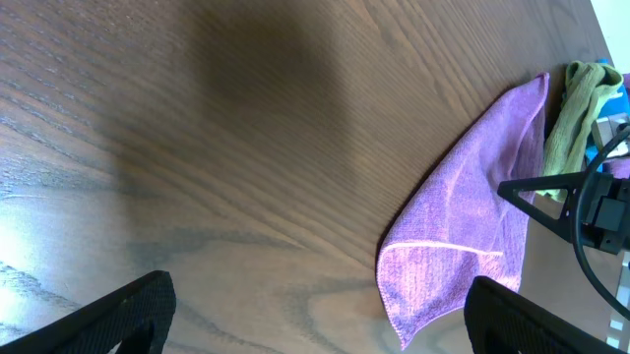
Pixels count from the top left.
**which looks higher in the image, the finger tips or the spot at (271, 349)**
the finger tips

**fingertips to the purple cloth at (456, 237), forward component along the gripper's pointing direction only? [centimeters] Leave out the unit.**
19.9

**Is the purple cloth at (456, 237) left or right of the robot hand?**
right

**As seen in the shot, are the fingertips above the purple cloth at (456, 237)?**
no

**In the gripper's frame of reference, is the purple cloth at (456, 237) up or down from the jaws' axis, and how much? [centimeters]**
down: 13.0

